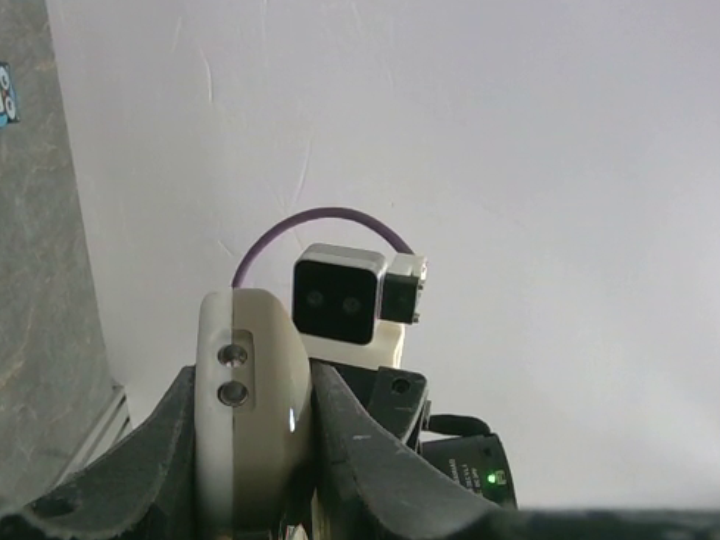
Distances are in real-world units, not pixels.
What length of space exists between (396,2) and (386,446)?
2.416 feet

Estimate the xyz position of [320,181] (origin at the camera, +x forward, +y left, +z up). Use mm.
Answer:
(774, 51, 106)

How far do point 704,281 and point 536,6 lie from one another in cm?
39.9

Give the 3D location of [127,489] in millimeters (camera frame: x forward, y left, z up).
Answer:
(75, 29, -27)

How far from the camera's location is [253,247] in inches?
30.04

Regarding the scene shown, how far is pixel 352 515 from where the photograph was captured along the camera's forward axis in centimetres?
7.2

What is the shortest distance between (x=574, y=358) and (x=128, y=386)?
1.888 ft

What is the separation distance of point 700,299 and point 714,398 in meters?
0.14

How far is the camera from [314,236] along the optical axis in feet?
2.57

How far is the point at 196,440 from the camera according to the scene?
0.10 metres

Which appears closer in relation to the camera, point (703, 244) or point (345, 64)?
point (345, 64)

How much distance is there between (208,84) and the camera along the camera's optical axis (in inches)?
28.98

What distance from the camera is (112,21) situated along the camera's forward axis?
2.320ft

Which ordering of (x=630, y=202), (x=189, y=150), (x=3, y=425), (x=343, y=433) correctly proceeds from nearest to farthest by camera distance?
1. (x=343, y=433)
2. (x=3, y=425)
3. (x=189, y=150)
4. (x=630, y=202)

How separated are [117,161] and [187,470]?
712mm

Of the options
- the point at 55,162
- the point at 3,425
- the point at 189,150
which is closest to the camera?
the point at 3,425

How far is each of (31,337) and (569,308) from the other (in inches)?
24.95

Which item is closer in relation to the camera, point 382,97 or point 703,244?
point 382,97

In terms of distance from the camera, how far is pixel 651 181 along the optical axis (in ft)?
2.71

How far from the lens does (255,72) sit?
0.74 m

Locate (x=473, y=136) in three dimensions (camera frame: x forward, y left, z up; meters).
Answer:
(0.789, -0.130, 0.158)

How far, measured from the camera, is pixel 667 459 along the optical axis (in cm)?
89.9

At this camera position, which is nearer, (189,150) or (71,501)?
(71,501)
